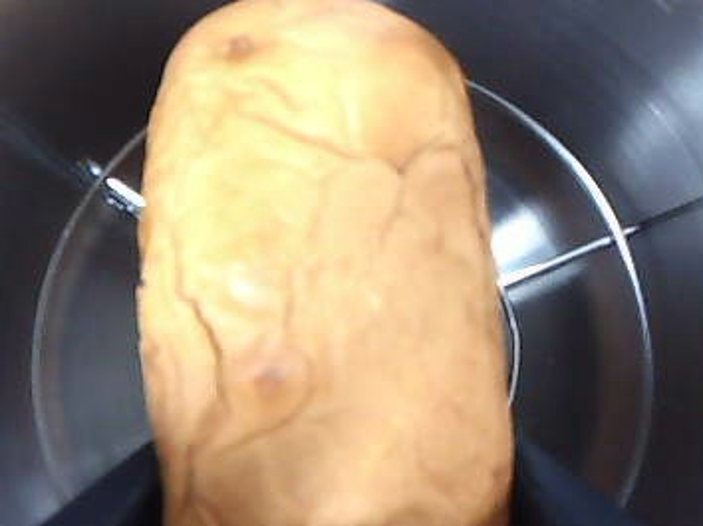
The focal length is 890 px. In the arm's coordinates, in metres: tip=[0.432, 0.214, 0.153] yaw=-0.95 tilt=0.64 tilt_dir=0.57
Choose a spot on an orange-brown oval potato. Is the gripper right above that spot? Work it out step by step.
Orange-brown oval potato: at (324, 362)
Where the gripper would land: (341, 465)
Offset right in the image: about -0.004 m
Offset up in the image: about 0.009 m
Image right, in the arm's axes = (cos(yaw), sin(yaw)) = (cos(-0.95), sin(-0.95)) = (0.582, -0.813)
Image up, in the arm's axes = (-sin(yaw), cos(yaw)) = (0.813, 0.582)
Move = offset right * image right + offset up * image up = -0.004 * (0.582, -0.813) + 0.009 * (0.813, 0.582) = (0.005, 0.008) m
New position = tip + move = (0.432, 0.214) + (0.005, 0.008) = (0.437, 0.222) m
Length of the move = sqrt(0.005^2 + 0.008^2) = 0.009 m
Lined up (within 0.02 m)? 0.009 < 0.02, so yes
